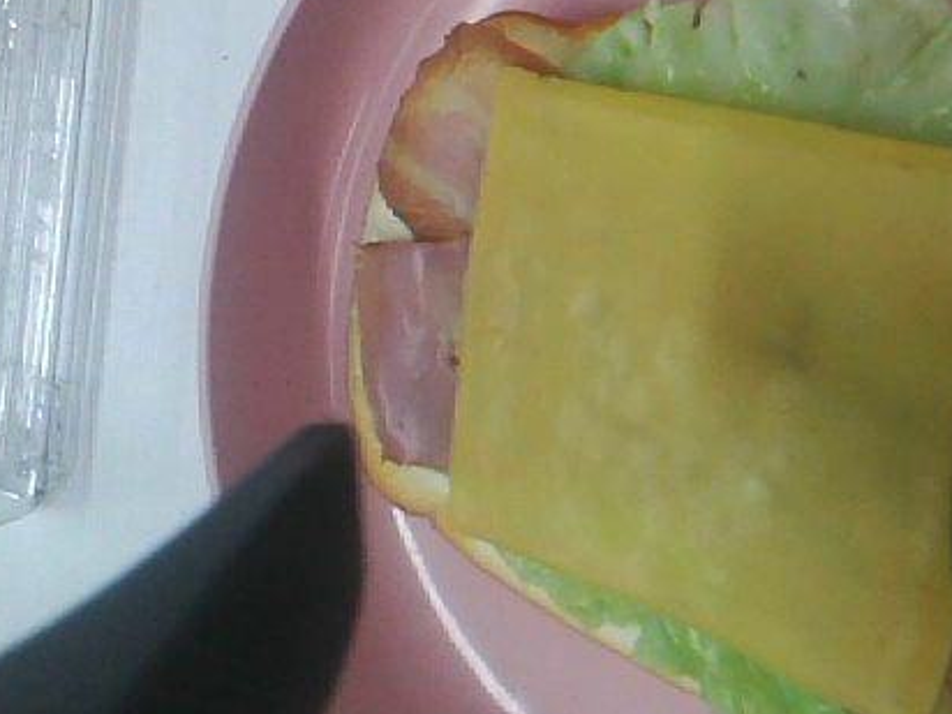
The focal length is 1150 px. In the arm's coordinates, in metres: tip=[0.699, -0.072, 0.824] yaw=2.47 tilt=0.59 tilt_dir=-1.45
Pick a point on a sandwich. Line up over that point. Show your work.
Sandwich: pixel (701, 257)
Spot straight below the gripper: (766, 429)
Gap right in the image ≈ -0.010 m
Gap up in the image ≈ 0.024 m
Image right, in the arm's axes = (cos(yaw), sin(yaw)) = (cos(2.47), sin(2.47)) = (-0.783, 0.622)
Image up, in the arm's axes = (-sin(yaw), cos(yaw)) = (-0.622, -0.783)
Move = gap right × image right + gap up × image up = -0.010 × (-0.783, 0.622) + 0.024 × (-0.622, -0.783) = (-0.007, -0.025) m
Goal = tip + move = (0.699, -0.072) + (-0.007, -0.025) = (0.692, -0.097) m
Distance to move = √((-0.007)² + (-0.025)²) = 0.026 m
Already lined up (within 0.02 m)? 0.026 ≥ 0.02, so no
